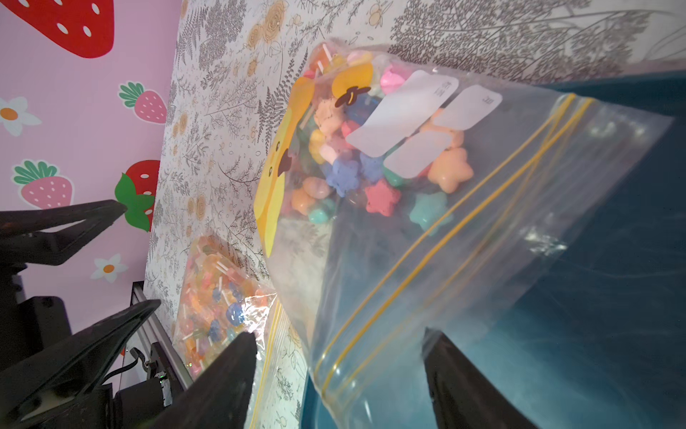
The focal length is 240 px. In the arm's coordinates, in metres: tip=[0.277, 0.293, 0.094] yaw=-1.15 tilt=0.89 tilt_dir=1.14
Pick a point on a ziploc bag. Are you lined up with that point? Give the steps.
Ziploc bag: at (434, 176)
Where the gripper would land if lowered straight down: (417, 310)
Offset right in the picture ≈ 0.024 m
Offset up in the picture ≈ 0.073 m
Picture right, in the arm's axes = (cos(yaw), sin(yaw)) = (cos(-1.15), sin(-1.15)) = (0.408, -0.913)
Picture up, in the arm's axes = (-sin(yaw), cos(yaw)) = (0.913, 0.408)
Move = offset right · picture right + offset up · picture up = 0.024 · (0.408, -0.913) + 0.073 · (0.913, 0.408) = (0.076, 0.008) m
Goal = tip + move = (0.277, 0.293) + (0.076, 0.008) = (0.353, 0.301) m
Length of the move = √(0.076² + 0.008²) = 0.076 m
Lined up (within 0.02 m)? 0.076 ≥ 0.02, so no
